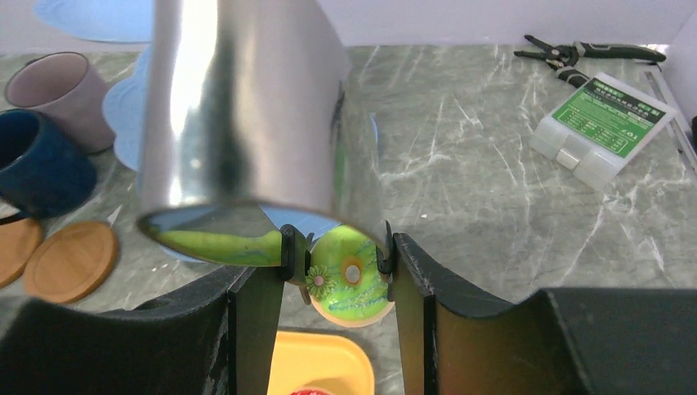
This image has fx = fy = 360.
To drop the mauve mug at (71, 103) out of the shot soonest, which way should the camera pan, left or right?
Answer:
right
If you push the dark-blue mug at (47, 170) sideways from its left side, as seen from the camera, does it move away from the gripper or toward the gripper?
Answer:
toward the gripper
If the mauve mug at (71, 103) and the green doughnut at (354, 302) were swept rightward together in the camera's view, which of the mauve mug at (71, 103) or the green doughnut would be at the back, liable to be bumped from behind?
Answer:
the mauve mug
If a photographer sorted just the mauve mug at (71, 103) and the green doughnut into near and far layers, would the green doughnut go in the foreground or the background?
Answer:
the foreground
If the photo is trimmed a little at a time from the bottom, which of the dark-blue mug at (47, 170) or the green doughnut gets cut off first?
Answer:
the green doughnut
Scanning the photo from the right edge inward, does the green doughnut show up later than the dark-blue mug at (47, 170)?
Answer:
no
